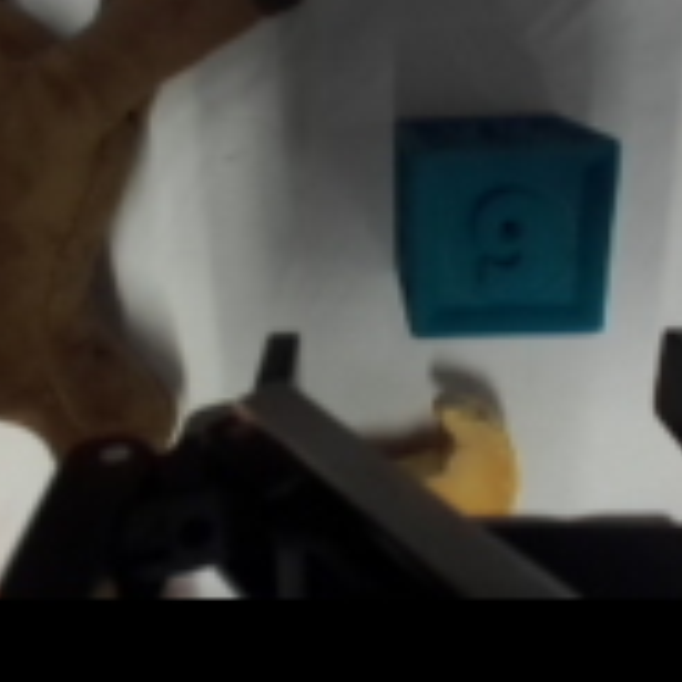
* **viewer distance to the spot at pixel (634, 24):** 204 mm
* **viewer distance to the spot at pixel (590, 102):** 214 mm
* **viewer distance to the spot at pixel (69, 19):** 204 mm
